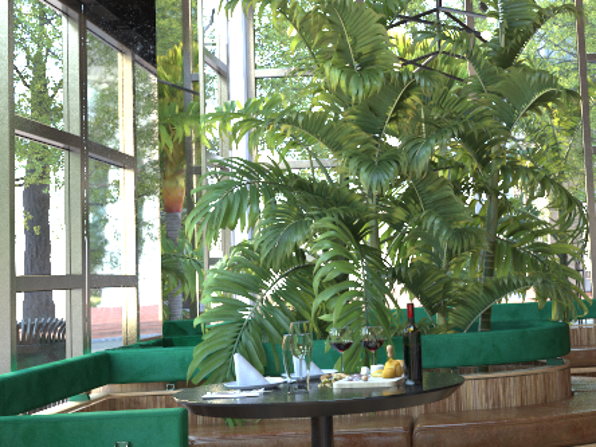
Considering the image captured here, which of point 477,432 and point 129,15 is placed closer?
point 477,432

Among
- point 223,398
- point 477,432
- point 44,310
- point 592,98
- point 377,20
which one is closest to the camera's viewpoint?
point 223,398

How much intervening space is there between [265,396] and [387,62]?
9.48 ft

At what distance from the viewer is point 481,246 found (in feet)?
20.9

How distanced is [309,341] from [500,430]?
145 cm

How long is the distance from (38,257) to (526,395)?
2.46 m

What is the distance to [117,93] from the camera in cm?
629

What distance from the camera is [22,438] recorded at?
323 cm

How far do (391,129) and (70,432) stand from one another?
740 cm

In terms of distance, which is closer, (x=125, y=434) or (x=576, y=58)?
(x=125, y=434)

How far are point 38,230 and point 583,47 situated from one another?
5.88 meters

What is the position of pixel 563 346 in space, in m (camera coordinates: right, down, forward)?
(1.38, 0.65, 6.17)

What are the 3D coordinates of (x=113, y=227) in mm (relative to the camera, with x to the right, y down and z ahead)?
(-928, 13, 6268)

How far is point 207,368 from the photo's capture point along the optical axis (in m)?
5.84

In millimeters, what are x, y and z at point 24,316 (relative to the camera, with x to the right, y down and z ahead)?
(-1205, 405, 5580)

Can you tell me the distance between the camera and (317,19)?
260 inches

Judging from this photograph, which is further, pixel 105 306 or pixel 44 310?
pixel 105 306

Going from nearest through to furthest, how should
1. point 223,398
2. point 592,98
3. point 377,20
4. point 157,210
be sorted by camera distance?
1. point 223,398
2. point 157,210
3. point 377,20
4. point 592,98

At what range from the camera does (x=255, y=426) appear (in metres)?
5.79

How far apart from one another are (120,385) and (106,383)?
17 centimetres

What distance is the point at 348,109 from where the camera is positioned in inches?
260

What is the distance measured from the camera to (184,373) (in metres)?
6.07

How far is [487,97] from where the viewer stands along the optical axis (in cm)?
659
